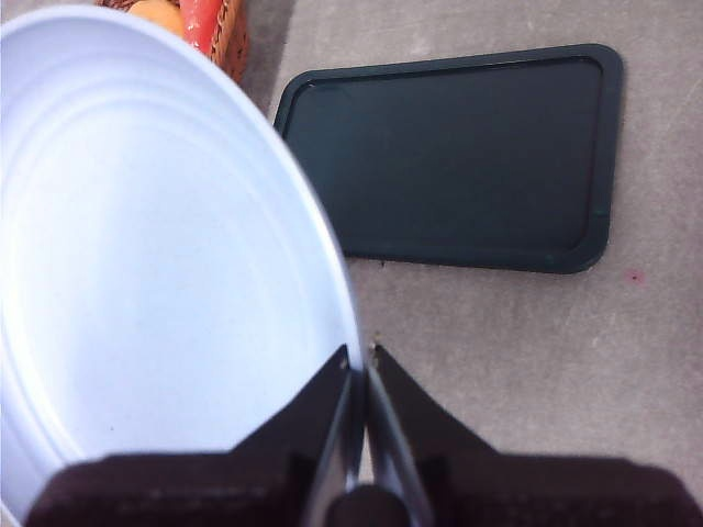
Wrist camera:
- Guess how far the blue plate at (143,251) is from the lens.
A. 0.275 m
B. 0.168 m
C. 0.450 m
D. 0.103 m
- B
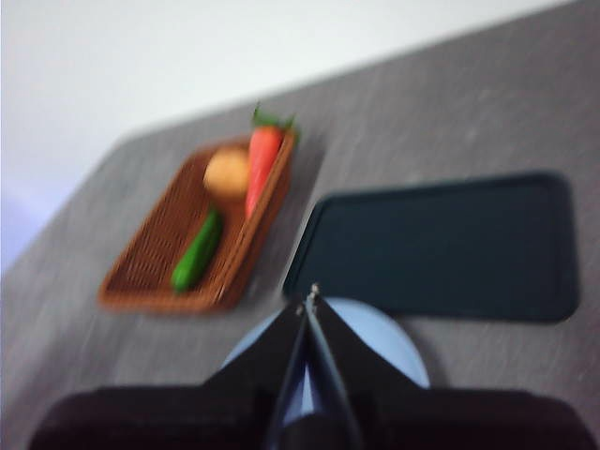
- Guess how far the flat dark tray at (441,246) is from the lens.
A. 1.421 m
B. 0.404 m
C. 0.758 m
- B
